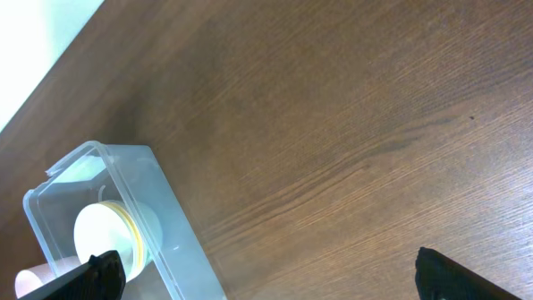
What depth does the camera see the container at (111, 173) at? A rough figure will do.
I'd say 351 mm.
Must the end effector translate rightward to align with the container?
no
